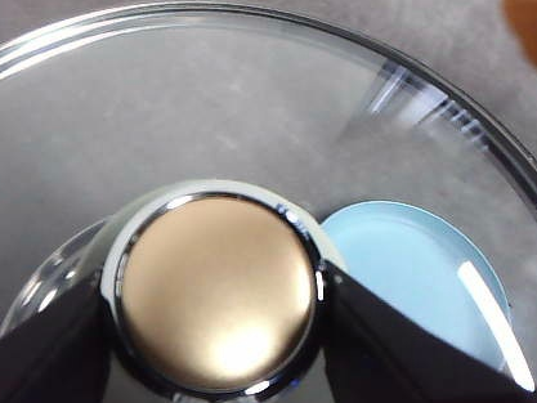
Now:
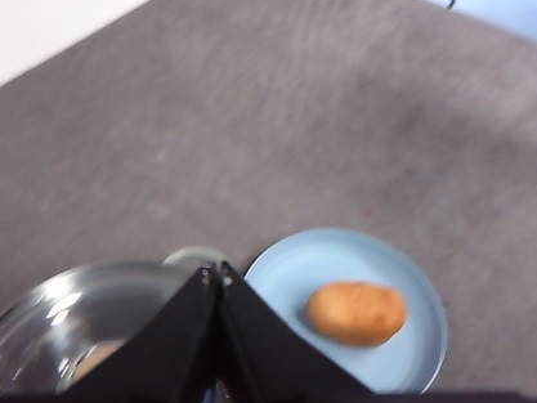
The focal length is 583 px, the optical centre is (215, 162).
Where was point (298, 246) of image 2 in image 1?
[370, 213]
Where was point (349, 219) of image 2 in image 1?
[424, 194]
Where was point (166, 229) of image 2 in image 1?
[233, 164]
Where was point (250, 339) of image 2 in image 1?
on the gripper
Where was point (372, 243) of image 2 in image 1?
[448, 227]
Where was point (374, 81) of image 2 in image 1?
[471, 50]
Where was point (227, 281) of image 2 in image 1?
on the gripper
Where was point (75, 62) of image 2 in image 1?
out of view
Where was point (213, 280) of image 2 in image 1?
on the gripper
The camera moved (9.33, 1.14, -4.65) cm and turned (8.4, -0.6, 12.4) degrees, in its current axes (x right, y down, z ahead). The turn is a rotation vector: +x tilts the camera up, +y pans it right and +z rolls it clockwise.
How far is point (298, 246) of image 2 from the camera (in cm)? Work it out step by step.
In image 1: (370, 213)
Lens distortion: small
With the camera's turn undone = (370, 213) rotated by (-8.4, 0.6, -12.4) degrees = (396, 264)
Disparity in x = 396 - 298 = 98 px
Pixels from centre = 396 - 215 = 181 px
Depth = (focal length × move right - pixels from centre × move ahead) / disparity = (583 × 9.33 - 181 × (-4.65)) / 98 = (5439.39 - (-841.65)) / 98 = 6281.04 / 98 = 64.1 cm
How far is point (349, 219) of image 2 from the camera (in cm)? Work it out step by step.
In image 1: (424, 194)
Lens distortion: small
With the camera's turn undone = (424, 194) rotated by (-8.4, 0.6, -12.4) degrees = (445, 233)
Disparity in x = 445 - 349 = 96 px
Pixels from centre = 445 - 215 = 230 px
Depth = (focal length × move right - pixels from centre × move ahead) / disparity = (583 × 9.33 - 230 × (-4.65)) / 96 = (5439.39 - (-1069.5)) / 96 = 6508.89 / 96 = 67.8 cm
